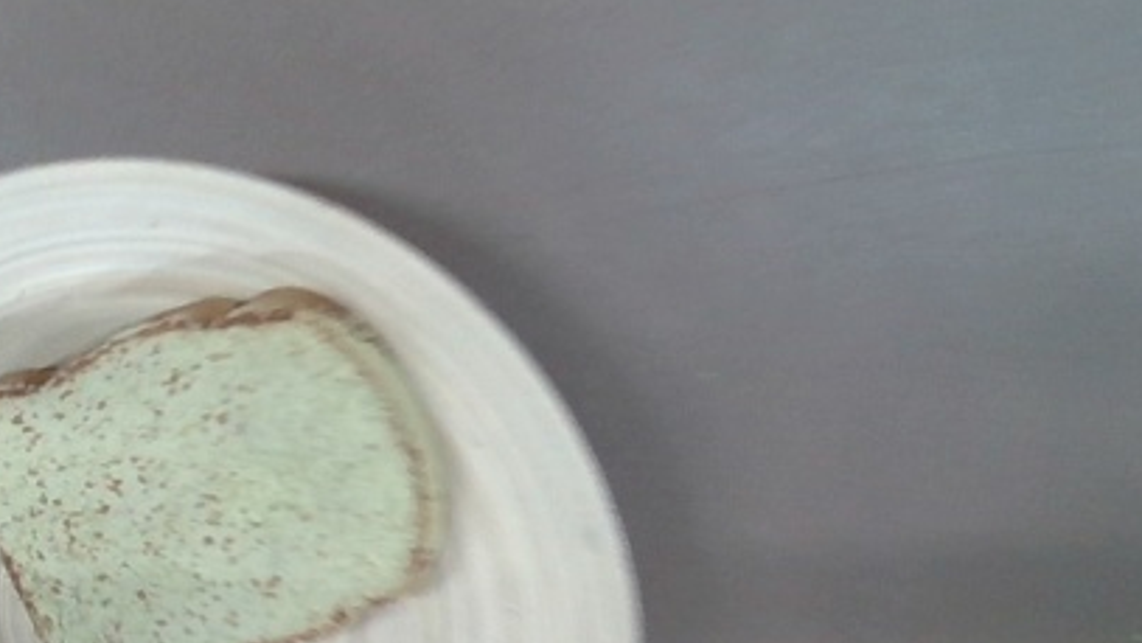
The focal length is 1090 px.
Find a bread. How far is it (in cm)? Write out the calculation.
Pixel: (211, 487)
Edges: (3, 558), (421, 410)
Size in the image = √((421 - 3)² + (558 - 410)²) = 443 px
Real size ≈ 13.9 cm
Depth = focal length · real size / size in the image = 1090 · 13.9 / 443 = 34.2 cm
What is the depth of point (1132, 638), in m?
0.350
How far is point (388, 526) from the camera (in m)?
0.328
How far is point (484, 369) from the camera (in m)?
0.317
